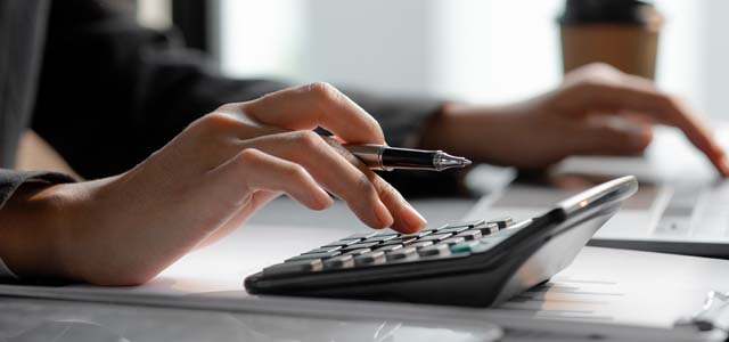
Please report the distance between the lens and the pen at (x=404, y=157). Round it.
Estimated at 72 cm.
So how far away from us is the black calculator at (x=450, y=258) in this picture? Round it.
Depth: 64 cm.
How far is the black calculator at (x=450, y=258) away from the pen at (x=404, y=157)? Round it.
It comes to 9 cm.
